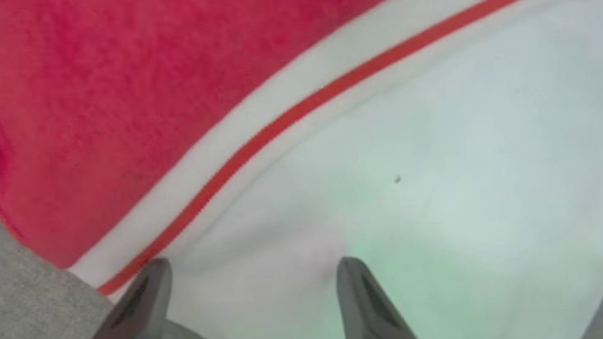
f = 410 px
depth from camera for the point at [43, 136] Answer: 10.7 centimeters.
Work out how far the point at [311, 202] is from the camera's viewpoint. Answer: 10.9 centimeters.
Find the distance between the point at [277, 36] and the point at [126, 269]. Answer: 7.9 centimeters.
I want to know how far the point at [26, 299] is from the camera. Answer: 11.2 centimeters.
